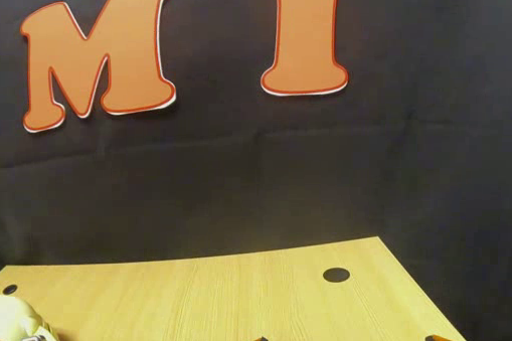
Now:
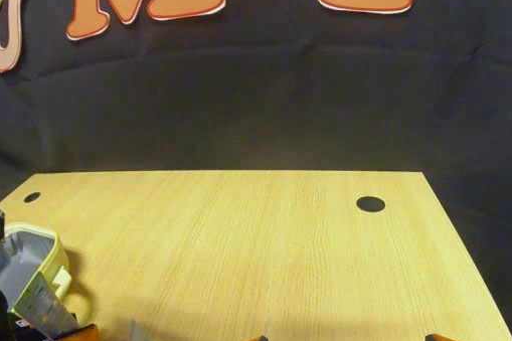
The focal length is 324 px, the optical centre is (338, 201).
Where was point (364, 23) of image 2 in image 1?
[307, 106]
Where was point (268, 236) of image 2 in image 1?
[249, 317]
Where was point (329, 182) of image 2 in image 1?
[294, 259]
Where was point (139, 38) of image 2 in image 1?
[96, 133]
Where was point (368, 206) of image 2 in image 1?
[335, 277]
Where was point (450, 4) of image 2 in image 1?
[381, 76]
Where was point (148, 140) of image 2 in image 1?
[116, 232]
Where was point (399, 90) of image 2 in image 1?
[345, 164]
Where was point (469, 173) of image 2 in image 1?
[421, 228]
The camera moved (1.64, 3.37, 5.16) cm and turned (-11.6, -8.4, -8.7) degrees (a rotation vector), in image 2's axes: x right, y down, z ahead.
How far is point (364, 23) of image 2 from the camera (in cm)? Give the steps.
Same point in image 1: (307, 106)
Lens distortion: too large to triangulate
Depth by eye ≈ 49.5 cm
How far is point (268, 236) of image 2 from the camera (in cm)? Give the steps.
Same point in image 1: (249, 317)
Lens distortion: too large to triangulate
Depth by eye ≈ 51.6 cm
